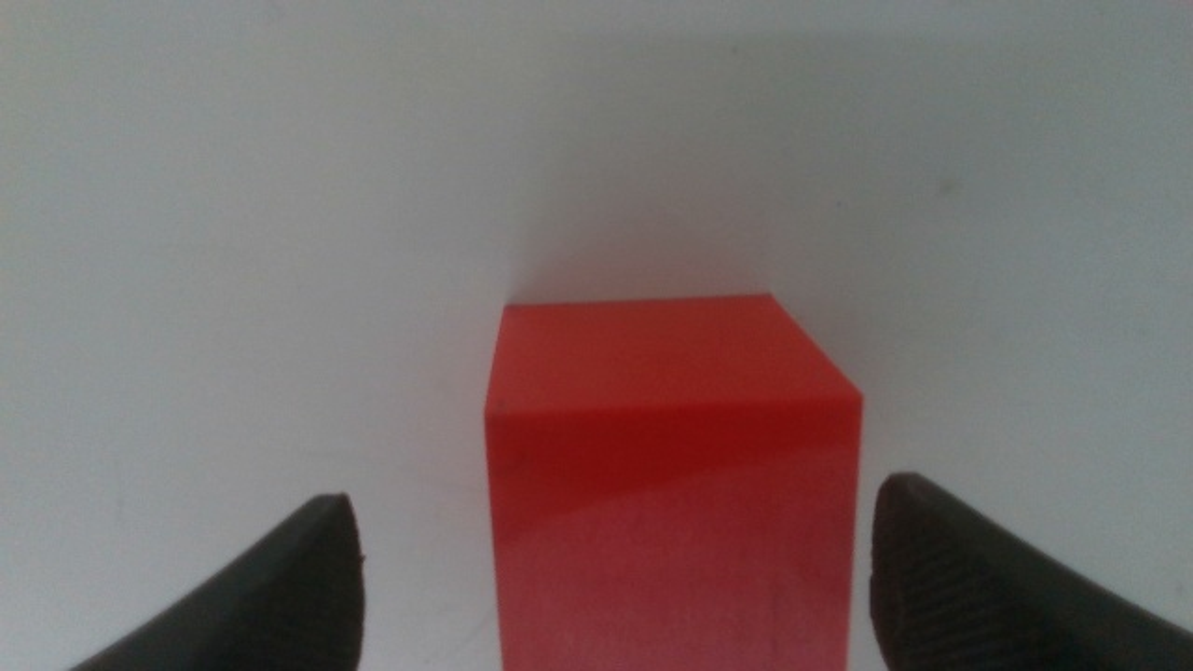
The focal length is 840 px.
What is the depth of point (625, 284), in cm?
16.4
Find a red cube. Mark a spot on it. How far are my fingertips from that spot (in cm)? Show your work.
Where the fingertips would meet: at (624, 555), depth ≈ 11.9 cm
Red cube: at (673, 476), depth ≈ 11.7 cm
Forward = object depth − fingertip depth = 11.7 − 11.9 = -0.2 cm
Right of the fingertips ≈ 0.7 cm
Down from the fingertips ≈ -1.2 cm
Distance = √(forward² + right² + down²) = √((-0.2)² + 0.7² + (-1.2)²) = 1.4 cm
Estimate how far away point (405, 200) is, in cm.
15.4
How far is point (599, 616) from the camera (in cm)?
12.2
